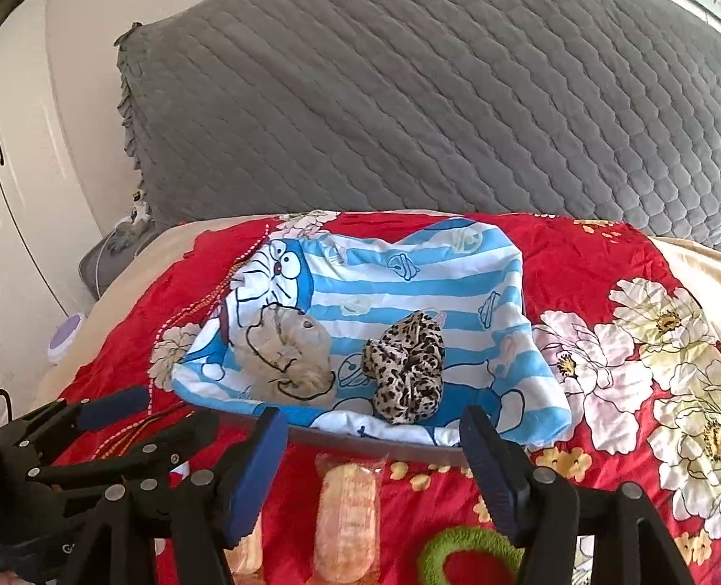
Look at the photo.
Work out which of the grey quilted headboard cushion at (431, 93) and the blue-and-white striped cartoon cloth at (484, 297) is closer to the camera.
the blue-and-white striped cartoon cloth
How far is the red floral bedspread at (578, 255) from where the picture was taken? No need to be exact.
approximately 34 cm
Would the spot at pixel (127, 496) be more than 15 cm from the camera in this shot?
nope
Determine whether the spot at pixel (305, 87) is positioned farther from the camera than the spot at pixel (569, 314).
yep
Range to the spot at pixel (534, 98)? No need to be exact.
approximately 41 cm
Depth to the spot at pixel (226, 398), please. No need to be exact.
approximately 24 cm
